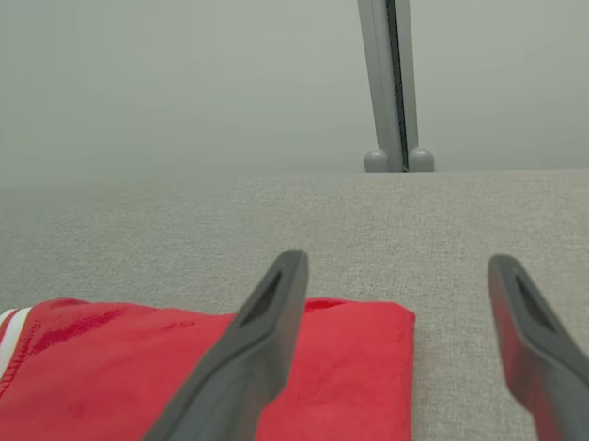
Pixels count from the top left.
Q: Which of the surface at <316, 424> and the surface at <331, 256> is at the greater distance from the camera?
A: surface at <331, 256>
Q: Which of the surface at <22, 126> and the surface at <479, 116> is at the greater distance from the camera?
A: surface at <22, 126>
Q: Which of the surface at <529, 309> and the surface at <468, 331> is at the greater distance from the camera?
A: surface at <468, 331>
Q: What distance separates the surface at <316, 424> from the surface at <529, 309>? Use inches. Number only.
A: 5.3
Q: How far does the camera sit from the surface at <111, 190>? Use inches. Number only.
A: 20.7
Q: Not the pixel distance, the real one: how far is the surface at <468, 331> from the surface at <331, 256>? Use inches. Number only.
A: 4.7
